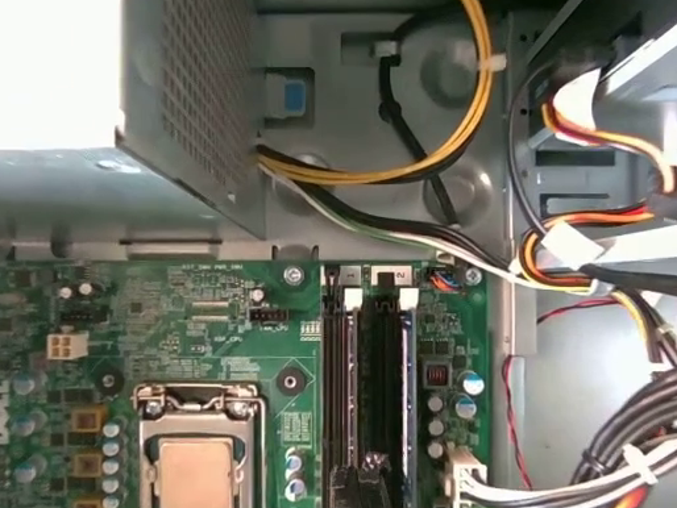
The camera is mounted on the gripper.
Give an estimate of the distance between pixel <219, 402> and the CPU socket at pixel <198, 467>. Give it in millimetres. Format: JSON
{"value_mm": 27}

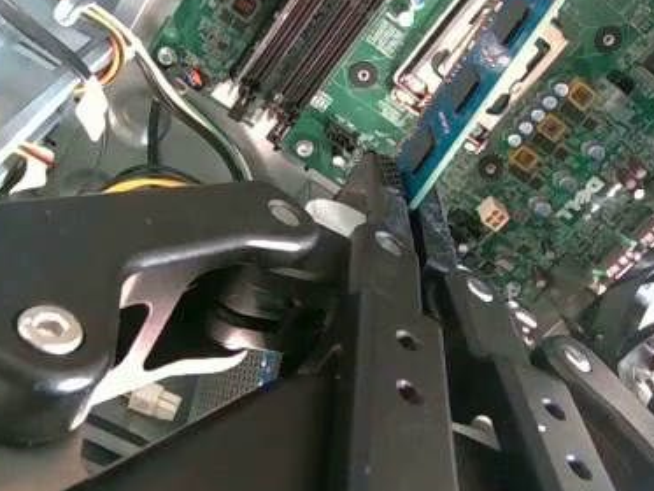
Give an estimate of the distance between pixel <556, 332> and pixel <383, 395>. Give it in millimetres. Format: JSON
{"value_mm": 277}

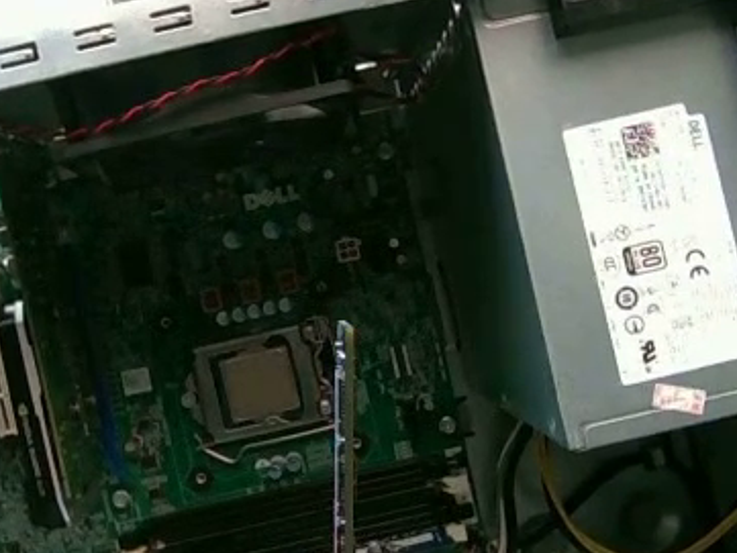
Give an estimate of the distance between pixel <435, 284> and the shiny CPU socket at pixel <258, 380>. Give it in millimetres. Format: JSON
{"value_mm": 94}

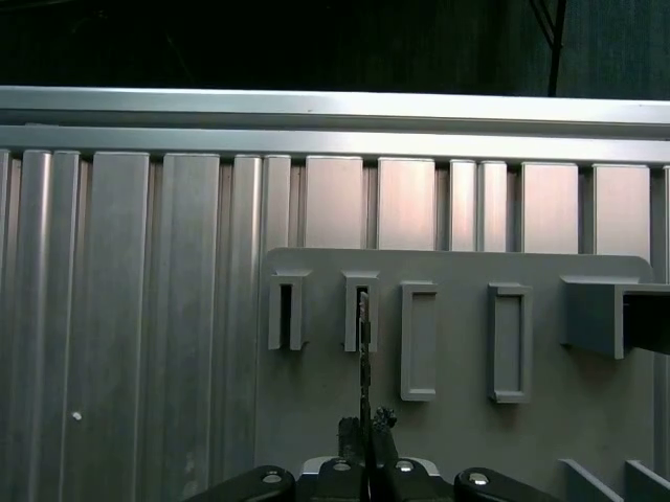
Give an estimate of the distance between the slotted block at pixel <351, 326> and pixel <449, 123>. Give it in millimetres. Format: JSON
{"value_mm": 123}

